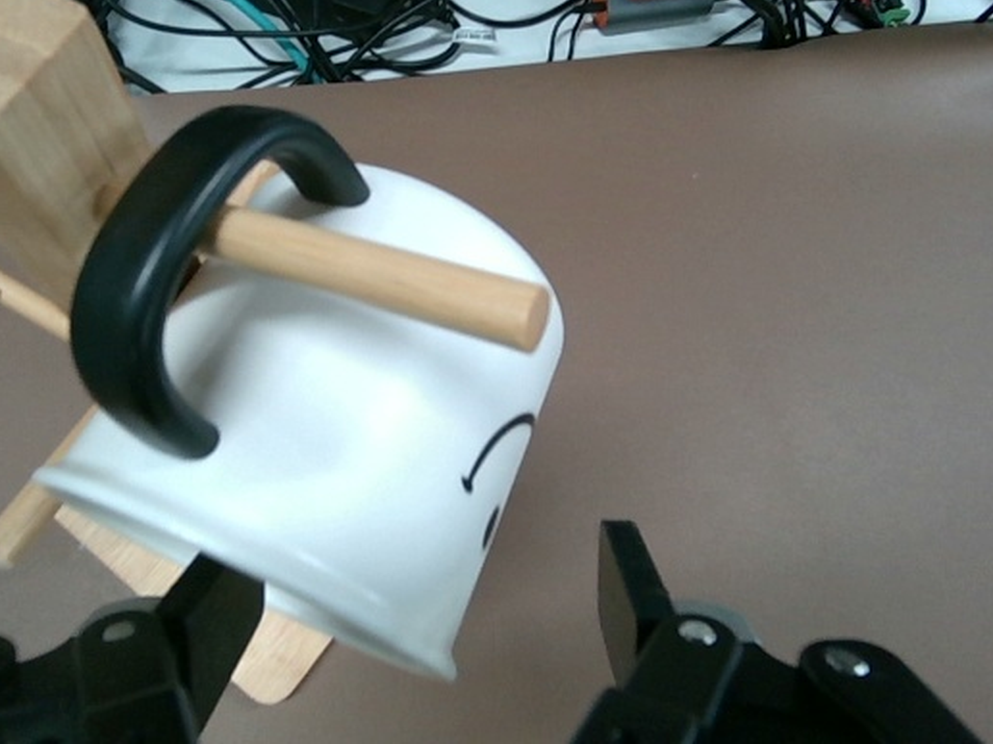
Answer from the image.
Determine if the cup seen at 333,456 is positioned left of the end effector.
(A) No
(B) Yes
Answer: B
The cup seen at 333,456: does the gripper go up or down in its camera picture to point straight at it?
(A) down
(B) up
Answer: B
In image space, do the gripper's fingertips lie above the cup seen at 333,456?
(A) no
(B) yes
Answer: A
